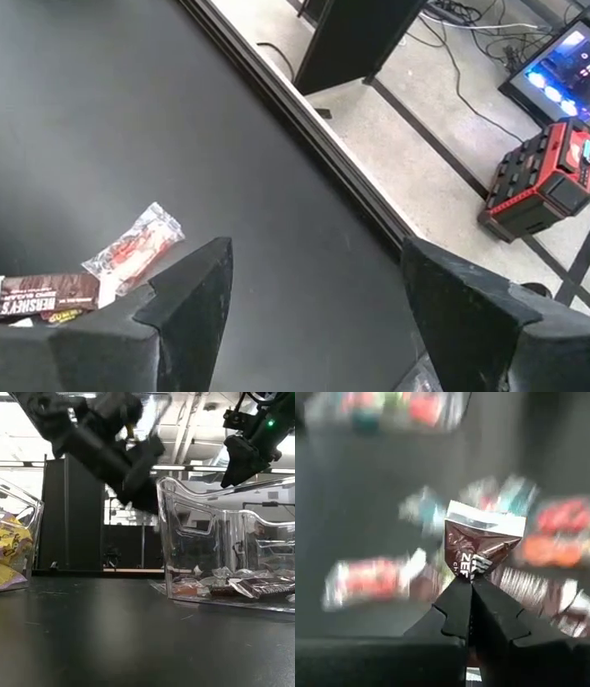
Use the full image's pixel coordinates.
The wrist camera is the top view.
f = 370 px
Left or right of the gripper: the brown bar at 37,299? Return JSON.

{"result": "left"}

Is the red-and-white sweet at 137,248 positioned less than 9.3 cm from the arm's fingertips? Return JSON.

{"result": false}

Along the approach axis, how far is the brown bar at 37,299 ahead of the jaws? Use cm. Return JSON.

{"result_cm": 10.4}

